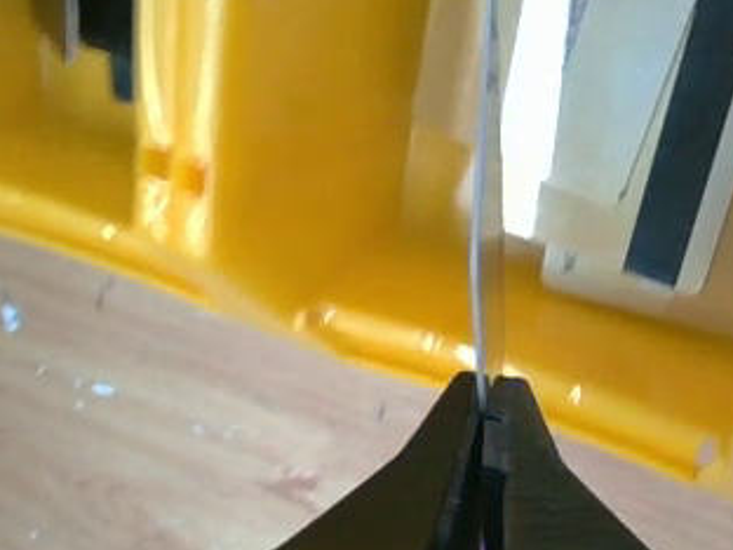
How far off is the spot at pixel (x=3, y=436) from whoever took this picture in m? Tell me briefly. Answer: The spot at pixel (x=3, y=436) sits 0.382 metres from the camera.
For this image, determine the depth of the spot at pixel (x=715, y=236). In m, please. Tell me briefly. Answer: Relative to the camera, the spot at pixel (x=715, y=236) sits at a depth of 0.212 metres.
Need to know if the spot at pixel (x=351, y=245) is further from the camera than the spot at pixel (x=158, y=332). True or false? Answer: false
